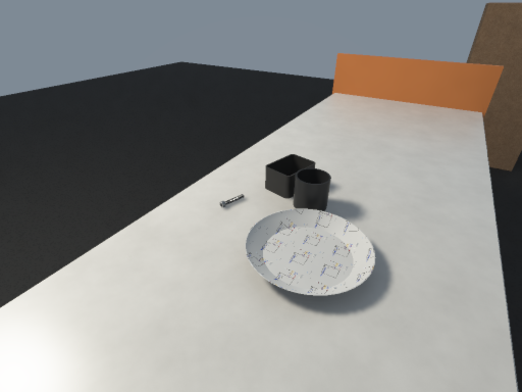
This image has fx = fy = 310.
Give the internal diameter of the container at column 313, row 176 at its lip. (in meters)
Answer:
0.060 meters
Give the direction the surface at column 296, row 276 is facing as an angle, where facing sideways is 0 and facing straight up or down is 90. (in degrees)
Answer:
90 deg
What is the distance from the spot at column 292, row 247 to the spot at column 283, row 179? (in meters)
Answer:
0.162 meters
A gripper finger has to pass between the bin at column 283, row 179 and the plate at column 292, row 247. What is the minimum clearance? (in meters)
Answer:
0.072 meters
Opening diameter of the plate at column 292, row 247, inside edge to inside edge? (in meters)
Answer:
0.192 meters
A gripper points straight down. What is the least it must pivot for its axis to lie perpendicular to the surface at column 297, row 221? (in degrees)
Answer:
35 deg
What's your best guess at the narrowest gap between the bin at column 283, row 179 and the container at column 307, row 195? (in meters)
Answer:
0.010 meters
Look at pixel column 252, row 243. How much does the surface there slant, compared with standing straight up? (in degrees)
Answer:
52 deg
